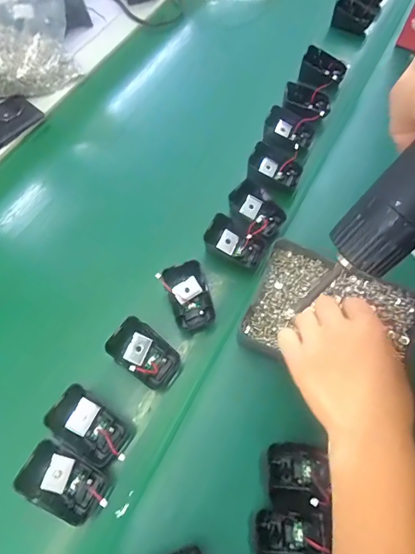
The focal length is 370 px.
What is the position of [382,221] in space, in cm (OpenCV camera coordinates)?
(7.9, -2.5, 16.5)

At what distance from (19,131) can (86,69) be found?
0.752 feet

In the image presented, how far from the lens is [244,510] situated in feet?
1.274

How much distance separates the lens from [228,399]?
0.433 m

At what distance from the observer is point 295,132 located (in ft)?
1.633

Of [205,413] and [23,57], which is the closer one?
[205,413]

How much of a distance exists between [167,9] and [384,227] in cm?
69.9

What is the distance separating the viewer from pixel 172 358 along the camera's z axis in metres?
0.393

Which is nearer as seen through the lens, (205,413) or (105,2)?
(205,413)

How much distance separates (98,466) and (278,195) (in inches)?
13.64

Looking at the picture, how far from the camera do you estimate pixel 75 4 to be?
572mm

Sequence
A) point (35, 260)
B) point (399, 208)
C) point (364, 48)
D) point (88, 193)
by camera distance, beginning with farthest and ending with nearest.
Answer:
point (88, 193), point (35, 260), point (364, 48), point (399, 208)

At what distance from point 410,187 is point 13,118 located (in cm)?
55.4

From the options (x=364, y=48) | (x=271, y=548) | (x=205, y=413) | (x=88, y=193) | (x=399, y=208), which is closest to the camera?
(x=399, y=208)

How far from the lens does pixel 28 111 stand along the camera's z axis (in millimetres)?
521

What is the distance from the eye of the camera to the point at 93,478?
0.356 metres

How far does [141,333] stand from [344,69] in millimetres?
480

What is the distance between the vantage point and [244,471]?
1.344 ft

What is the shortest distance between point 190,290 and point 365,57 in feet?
1.777

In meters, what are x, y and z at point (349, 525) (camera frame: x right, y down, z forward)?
(0.087, 0.151, 0.243)

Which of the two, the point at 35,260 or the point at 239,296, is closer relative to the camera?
the point at 239,296

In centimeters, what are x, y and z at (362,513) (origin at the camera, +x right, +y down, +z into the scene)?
(9.4, 14.3, 24.1)

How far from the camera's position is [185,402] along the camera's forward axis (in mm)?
423
